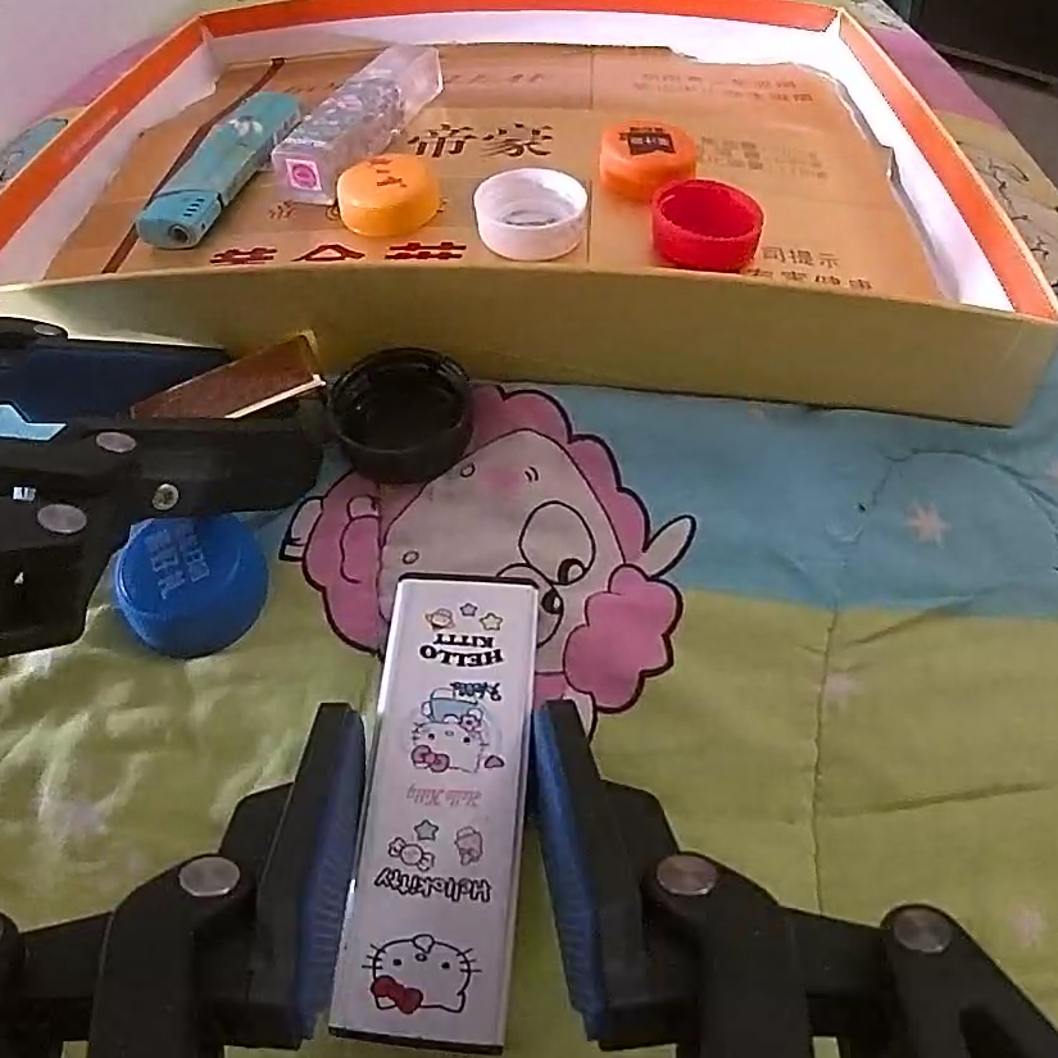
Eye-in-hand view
Suppose two copies of the blue cap at x=191, y=577 slid sideways at the same speed in opposite directions. Which way, left or right, is the one that exits the photo first going?
Left
If you reflected this image in a mirror held along its bottom edge, would the reflection show the black cap at x=405, y=404 to the right or left of the blue cap at x=191, y=577?
Right
In top-left-origin pixel coordinates, would checking whether the y of the Hello Kitty lighter is below the y of the blue cap at x=191, y=577 numerically return true?
No
